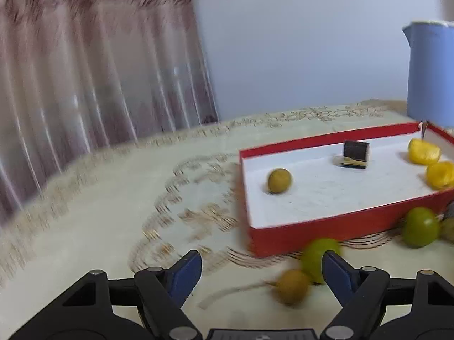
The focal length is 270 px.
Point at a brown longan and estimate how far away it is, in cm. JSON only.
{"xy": [293, 287], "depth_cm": 17.9}
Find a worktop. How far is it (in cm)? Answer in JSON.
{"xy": [86, 222], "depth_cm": 33.3}
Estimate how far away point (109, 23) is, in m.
0.718
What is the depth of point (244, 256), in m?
0.238
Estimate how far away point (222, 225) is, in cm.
28.5
